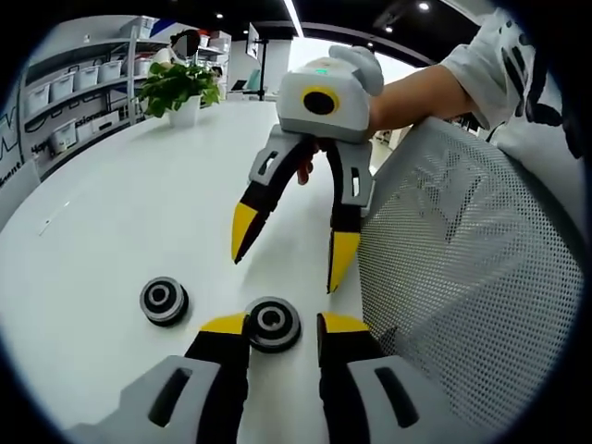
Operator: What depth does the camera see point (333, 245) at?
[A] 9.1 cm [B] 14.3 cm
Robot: [B]
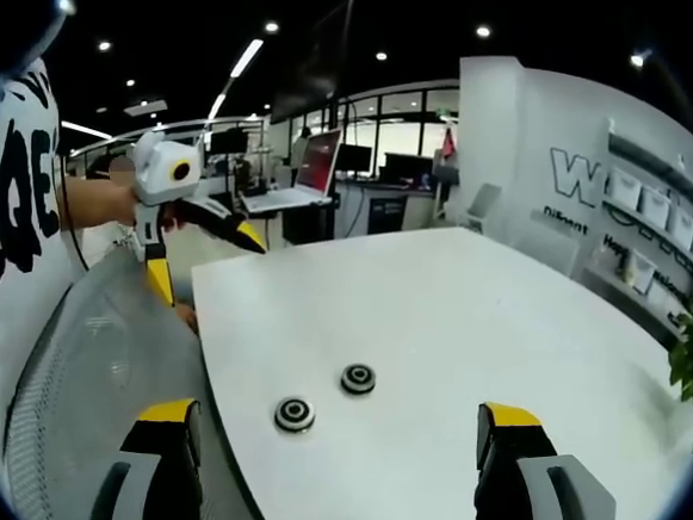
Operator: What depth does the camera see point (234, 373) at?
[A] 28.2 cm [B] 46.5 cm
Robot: [A]
